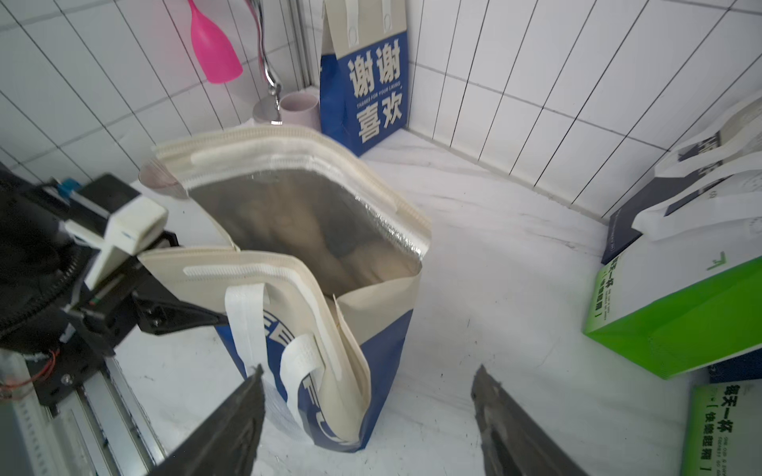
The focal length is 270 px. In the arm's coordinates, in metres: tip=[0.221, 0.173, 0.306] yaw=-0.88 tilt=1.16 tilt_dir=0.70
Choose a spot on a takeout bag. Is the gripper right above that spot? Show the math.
Takeout bag: pixel (310, 281)
Spot straight below the gripper: (374, 449)
Error right in the image ≈ -0.036 m
Error up in the image ≈ 0.058 m
Image right, in the arm's axes = (cos(yaw), sin(yaw)) = (cos(-0.88), sin(-0.88)) = (0.637, -0.771)
Image up, in the arm's axes = (-sin(yaw), cos(yaw)) = (0.771, 0.637)
Move = error right × image right + error up × image up = -0.036 × (0.637, -0.771) + 0.058 × (0.771, 0.637) = (0.022, 0.065) m
Target = tip + move = (0.221, 0.173) + (0.022, 0.065) = (0.243, 0.238) m
Length of the move = √(0.022² + 0.065²) = 0.069 m
Lined up (within 0.02 m)? 0.069 ≥ 0.02, so no
